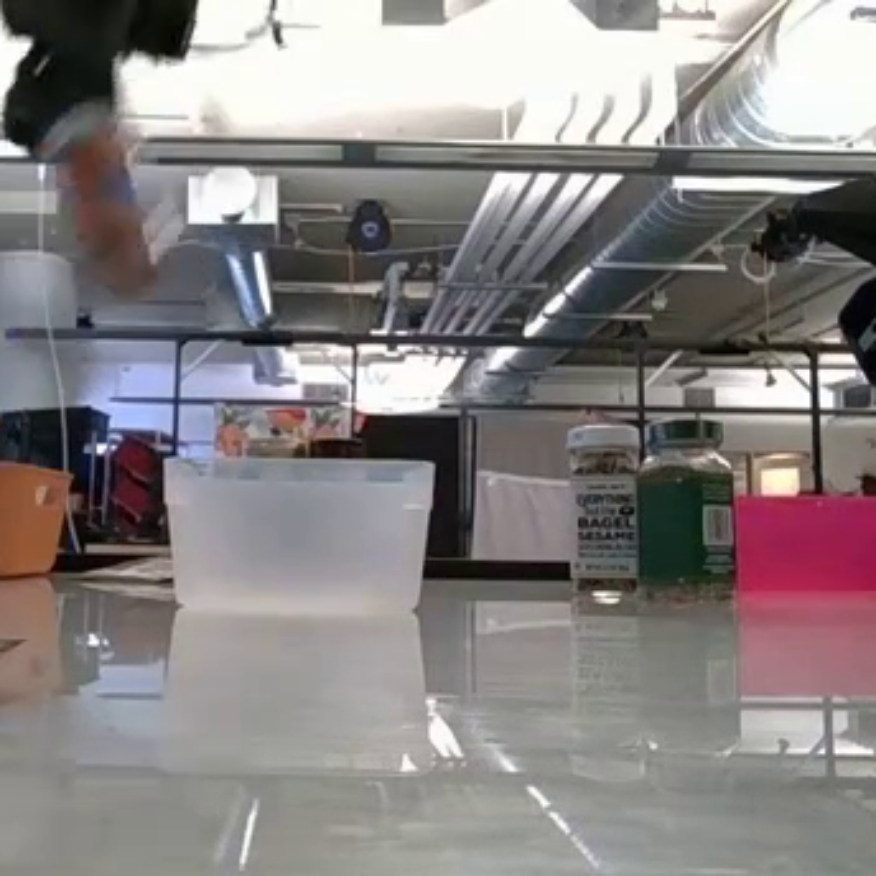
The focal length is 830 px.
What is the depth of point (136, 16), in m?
0.493
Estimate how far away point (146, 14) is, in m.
0.492
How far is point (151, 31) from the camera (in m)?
0.502
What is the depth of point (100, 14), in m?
0.417
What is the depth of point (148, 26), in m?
0.499
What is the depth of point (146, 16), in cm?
49.3
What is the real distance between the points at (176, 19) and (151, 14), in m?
0.015
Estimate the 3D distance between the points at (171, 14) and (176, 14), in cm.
0.3
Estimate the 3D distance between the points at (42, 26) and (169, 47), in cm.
7.9
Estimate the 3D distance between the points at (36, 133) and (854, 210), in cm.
45.3
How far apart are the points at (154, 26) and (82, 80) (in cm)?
6.7
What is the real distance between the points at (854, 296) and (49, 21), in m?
0.470
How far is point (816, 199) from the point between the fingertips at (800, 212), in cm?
0.8
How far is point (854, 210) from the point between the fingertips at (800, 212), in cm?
2.1
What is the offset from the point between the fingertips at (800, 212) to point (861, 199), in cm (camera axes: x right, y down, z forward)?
2.2, -0.3, -1.1
